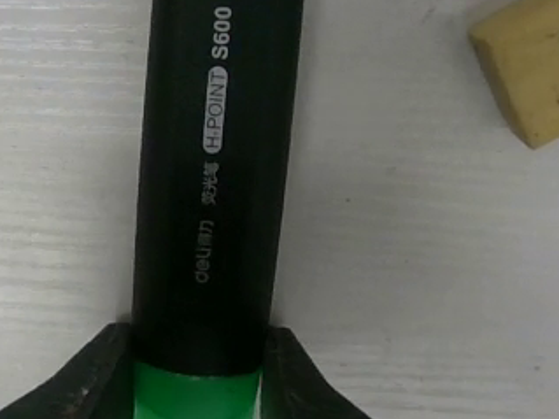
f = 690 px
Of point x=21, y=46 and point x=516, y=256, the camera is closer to point x=21, y=46.
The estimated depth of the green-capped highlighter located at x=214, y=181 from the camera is 12 centimeters.
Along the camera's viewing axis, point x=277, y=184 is 12 centimeters out.
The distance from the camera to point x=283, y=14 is 11 centimeters.
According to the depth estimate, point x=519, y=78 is 11 centimeters from the camera.
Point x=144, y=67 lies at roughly 12 centimeters from the camera.
